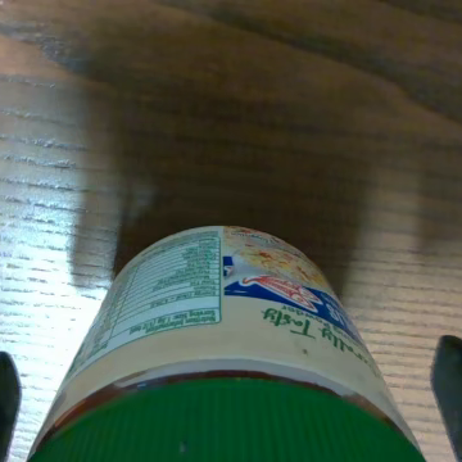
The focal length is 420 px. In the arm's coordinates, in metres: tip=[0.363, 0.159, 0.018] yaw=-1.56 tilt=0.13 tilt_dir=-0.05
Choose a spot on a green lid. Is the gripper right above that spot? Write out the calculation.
Green lid: pixel (212, 419)
Going straight down, the gripper lands at: (214, 319)
Error right in the picture ~ -0.001 m
Error up in the picture ~ 0.023 m (measured parallel to the ground, though from here the point appears below the landing spot)
Picture right, in the arm's axes = (cos(yaw), sin(yaw)) = (cos(-1.56), sin(-1.56)) = (0.011, -1.000)
Picture up, in the arm's axes = (-sin(yaw), cos(yaw)) = (1.000, 0.011)
Move = error right * picture right + error up * picture up = -0.001 * (0.011, -1.000) + 0.023 * (1.000, 0.011) = (0.023, 0.001) m
Goal = tip + move = (0.363, 0.159) + (0.023, 0.001) = (0.386, 0.160) m
Distance to move = sqrt(0.023**2 + 0.001**2) = 0.023 m
Lined up (within 0.02 m)? 0.023 >= 0.02, so no
